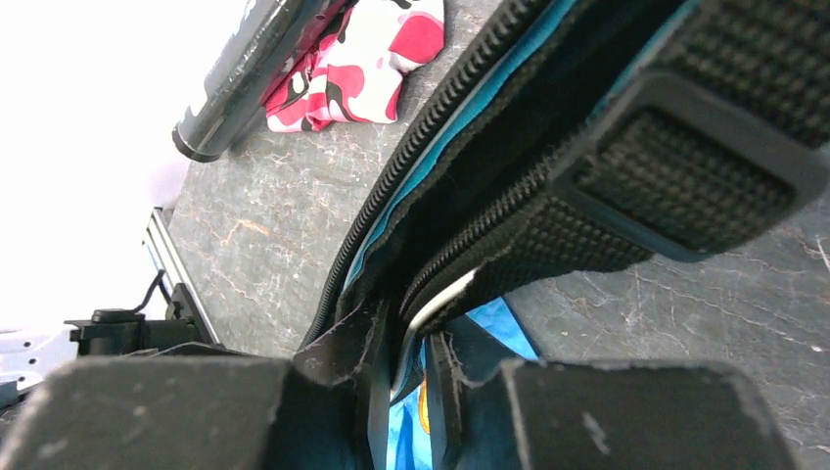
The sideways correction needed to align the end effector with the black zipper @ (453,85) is one centimetre right.
